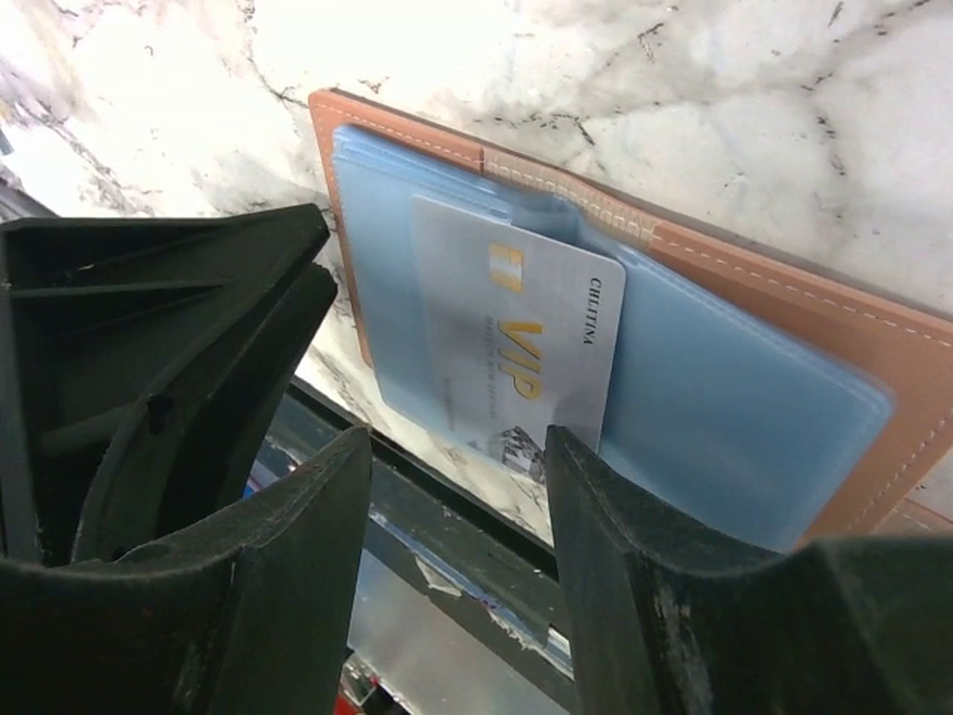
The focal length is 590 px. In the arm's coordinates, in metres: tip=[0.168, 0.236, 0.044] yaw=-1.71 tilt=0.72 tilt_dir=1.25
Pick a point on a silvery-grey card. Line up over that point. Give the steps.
Silvery-grey card: pixel (521, 306)
Where the gripper would land: (503, 396)
Offset right in the picture ≈ 0.005 m
Offset up in the picture ≈ 0.033 m
Picture right, in the arm's axes = (cos(yaw), sin(yaw)) = (cos(-1.71), sin(-1.71)) = (-0.139, -0.990)
Picture up, in the arm's axes = (-sin(yaw), cos(yaw)) = (0.990, -0.139)
Move = offset right × picture right + offset up × picture up = 0.005 × (-0.139, -0.990) + 0.033 × (0.990, -0.139) = (0.032, -0.010) m
New position = tip + move = (0.168, 0.236) + (0.032, -0.010) = (0.200, 0.226) m
Length of the move = √(0.032² + (-0.010)²) = 0.034 m
Lined up before the move (within 0.02 m)? 0.034 ≥ 0.02, so no
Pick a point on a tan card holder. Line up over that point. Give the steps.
Tan card holder: pixel (898, 343)
Where the gripper would land: (503, 396)
Offset right in the picture ≈ 0.073 m
Offset up in the picture ≈ 0.053 m
Picture right, in the arm's axes = (cos(yaw), sin(yaw)) = (cos(-1.71), sin(-1.71)) = (-0.139, -0.990)
Picture up, in the arm's axes = (-sin(yaw), cos(yaw)) = (0.990, -0.139)
Move = offset right × picture right + offset up × picture up = 0.073 × (-0.139, -0.990) + 0.053 × (0.990, -0.139) = (0.042, -0.080) m
New position = tip + move = (0.168, 0.236) + (0.042, -0.080) = (0.210, 0.156) m
Length of the move = √(0.042² + (-0.080)²) = 0.090 m
Lined up before the move (within 0.02 m)? 0.090 ≥ 0.02, so no
